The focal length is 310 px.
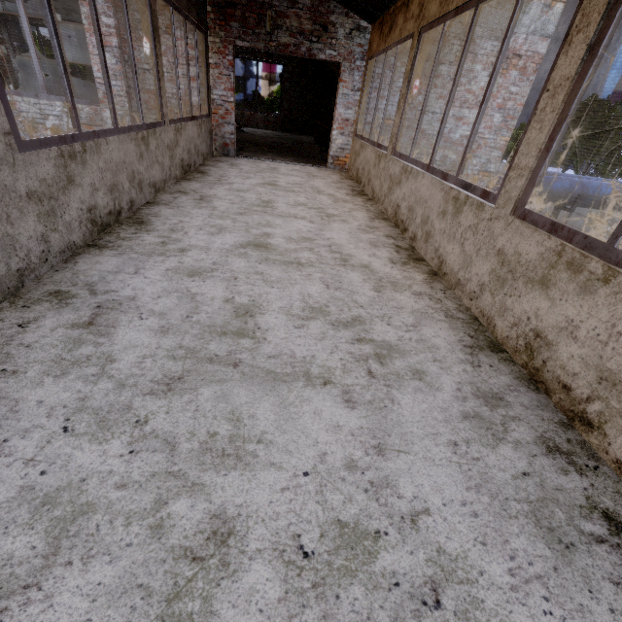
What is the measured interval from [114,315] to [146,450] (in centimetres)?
109

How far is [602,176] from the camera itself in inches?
948

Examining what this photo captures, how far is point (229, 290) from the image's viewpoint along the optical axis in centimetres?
248

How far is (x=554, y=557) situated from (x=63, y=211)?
12.0ft

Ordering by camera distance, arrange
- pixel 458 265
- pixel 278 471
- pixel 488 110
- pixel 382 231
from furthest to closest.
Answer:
pixel 488 110
pixel 382 231
pixel 458 265
pixel 278 471

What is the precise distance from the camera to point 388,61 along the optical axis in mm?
7016

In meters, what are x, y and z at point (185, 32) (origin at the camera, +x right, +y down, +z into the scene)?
(-2.12, -4.70, 5.25)

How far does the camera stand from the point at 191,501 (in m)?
1.18

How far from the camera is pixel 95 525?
1.08 metres

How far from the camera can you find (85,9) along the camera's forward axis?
20.0ft

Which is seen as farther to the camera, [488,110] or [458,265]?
[488,110]

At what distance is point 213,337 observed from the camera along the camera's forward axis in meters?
1.98

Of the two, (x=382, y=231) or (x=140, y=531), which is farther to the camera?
(x=382, y=231)

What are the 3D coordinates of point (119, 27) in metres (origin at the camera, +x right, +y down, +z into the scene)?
(-3.96, -5.85, 6.42)

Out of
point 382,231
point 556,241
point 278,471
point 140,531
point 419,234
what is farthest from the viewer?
point 382,231

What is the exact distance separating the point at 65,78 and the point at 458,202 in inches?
137

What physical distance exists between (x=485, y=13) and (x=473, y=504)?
9.49 m

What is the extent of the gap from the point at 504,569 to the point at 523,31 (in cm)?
999

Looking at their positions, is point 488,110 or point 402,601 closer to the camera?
point 402,601

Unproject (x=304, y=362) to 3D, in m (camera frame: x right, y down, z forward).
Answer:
(-0.04, 0.31, 1.89)

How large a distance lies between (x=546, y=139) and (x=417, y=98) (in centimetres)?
676

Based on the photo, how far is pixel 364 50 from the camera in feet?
22.6

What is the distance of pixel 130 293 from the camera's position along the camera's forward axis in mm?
2271
